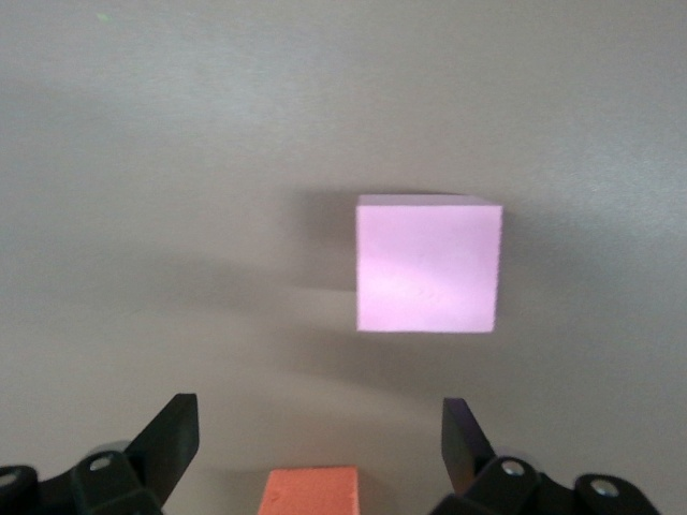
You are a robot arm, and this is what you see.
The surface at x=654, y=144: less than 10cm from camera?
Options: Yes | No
No
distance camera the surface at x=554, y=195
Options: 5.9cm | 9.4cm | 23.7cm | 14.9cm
23.7cm
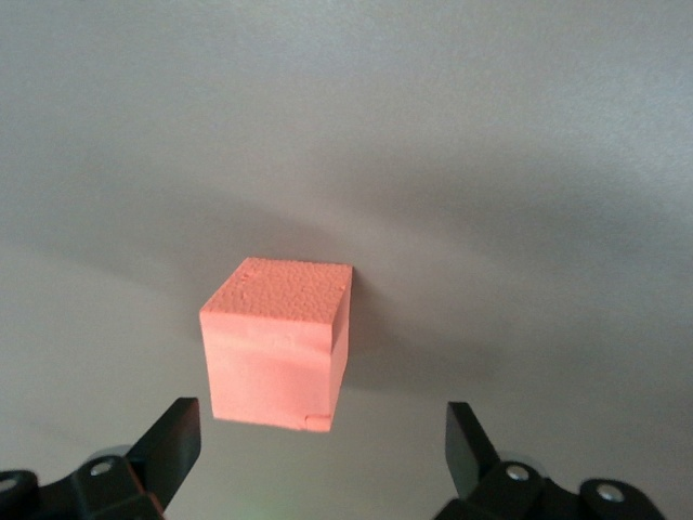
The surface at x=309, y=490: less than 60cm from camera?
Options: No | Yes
Yes
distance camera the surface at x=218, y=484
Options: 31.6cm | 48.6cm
31.6cm
